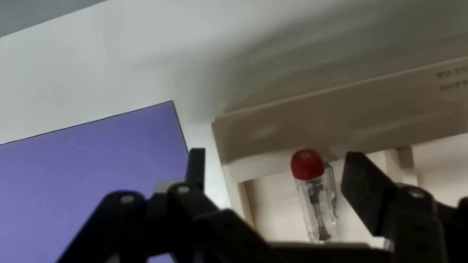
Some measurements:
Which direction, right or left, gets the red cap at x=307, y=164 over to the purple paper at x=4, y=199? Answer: left
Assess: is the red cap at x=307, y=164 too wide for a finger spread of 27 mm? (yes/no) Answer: no
